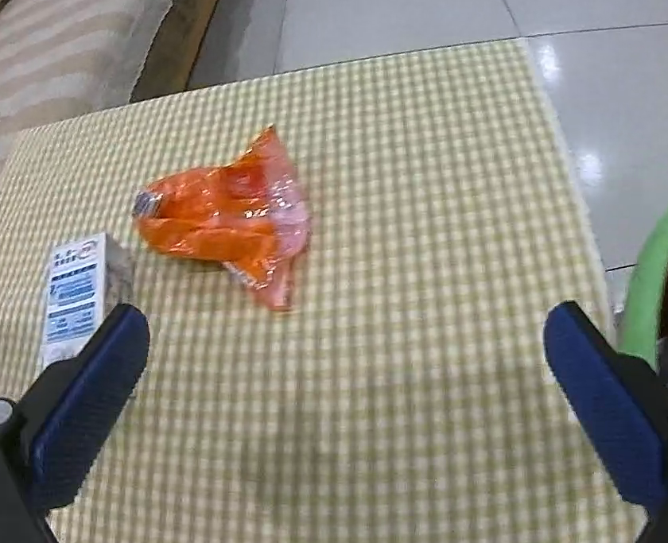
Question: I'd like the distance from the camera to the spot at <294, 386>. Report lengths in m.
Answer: 0.278 meters

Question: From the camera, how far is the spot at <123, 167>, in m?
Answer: 0.402 meters

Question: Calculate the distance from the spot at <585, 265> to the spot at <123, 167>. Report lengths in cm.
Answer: 37.4 centimeters

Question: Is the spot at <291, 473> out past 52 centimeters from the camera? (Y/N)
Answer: N

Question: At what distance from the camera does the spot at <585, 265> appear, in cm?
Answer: 26.4 centimeters

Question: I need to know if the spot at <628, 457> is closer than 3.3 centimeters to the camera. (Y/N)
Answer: N

